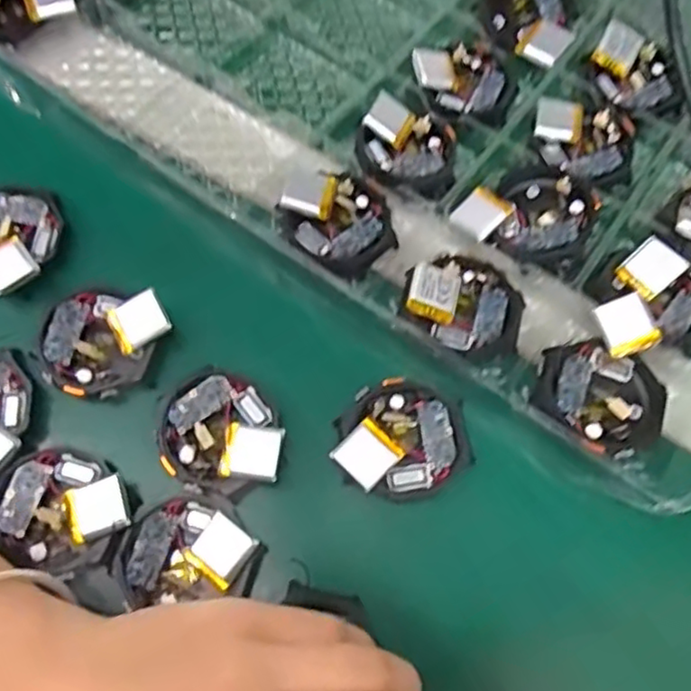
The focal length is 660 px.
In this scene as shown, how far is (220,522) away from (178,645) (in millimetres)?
53

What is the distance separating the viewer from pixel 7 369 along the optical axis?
276 millimetres

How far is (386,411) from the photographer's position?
27.8 centimetres

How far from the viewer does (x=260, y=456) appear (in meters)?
0.261

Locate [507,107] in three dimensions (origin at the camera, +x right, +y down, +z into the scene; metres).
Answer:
(0.085, -0.124, 0.345)

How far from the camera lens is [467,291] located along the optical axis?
298 millimetres

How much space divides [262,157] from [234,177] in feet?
0.057

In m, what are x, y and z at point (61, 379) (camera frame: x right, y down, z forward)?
(-0.119, 0.014, 0.277)

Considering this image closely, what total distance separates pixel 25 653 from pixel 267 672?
74 mm

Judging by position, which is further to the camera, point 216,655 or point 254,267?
point 254,267

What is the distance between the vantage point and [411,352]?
28.6cm

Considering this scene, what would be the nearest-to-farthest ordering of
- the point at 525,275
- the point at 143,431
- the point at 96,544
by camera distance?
the point at 96,544
the point at 143,431
the point at 525,275

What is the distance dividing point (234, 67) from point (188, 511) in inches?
9.08

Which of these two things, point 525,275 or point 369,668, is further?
point 525,275

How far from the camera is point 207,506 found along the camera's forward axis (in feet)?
0.865

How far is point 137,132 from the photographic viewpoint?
0.321m

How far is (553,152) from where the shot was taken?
33.6cm

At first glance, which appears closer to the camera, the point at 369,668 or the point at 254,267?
the point at 369,668

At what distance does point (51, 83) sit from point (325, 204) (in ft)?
0.513

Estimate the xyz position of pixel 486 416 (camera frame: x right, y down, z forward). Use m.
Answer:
(0.060, 0.030, 0.279)

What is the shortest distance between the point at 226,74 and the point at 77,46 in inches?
3.07

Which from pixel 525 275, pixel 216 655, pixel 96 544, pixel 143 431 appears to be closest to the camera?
pixel 216 655

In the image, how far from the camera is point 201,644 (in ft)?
0.674
